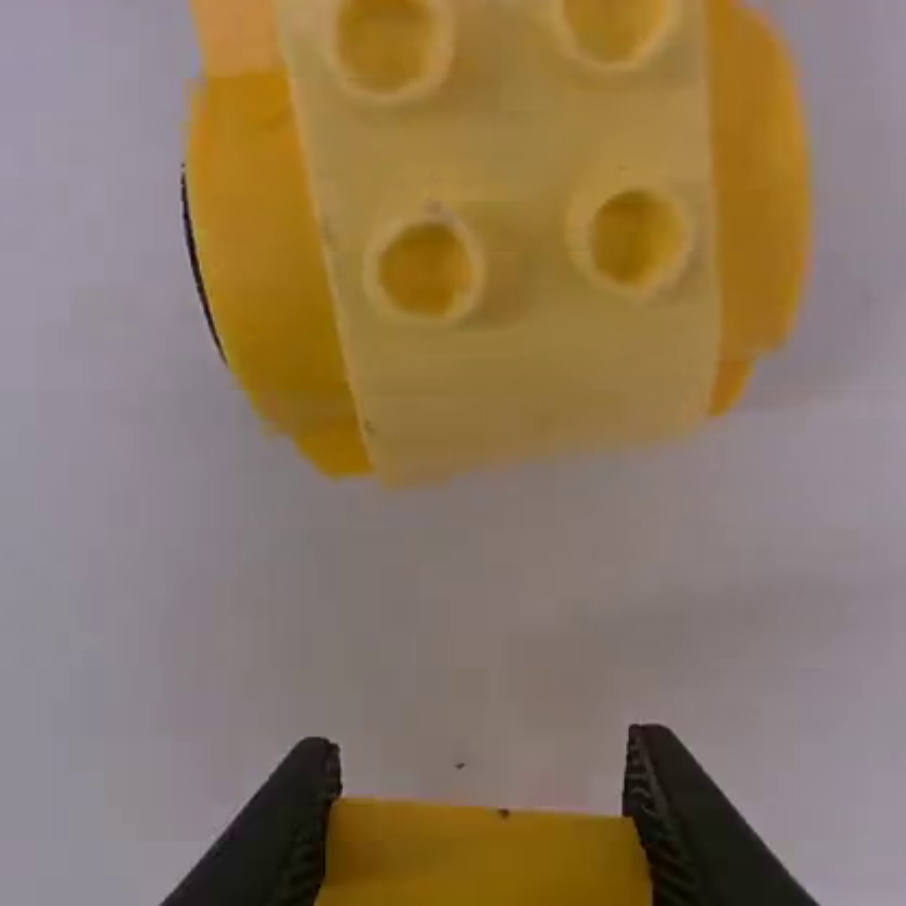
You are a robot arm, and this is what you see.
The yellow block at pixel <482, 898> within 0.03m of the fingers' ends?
Yes
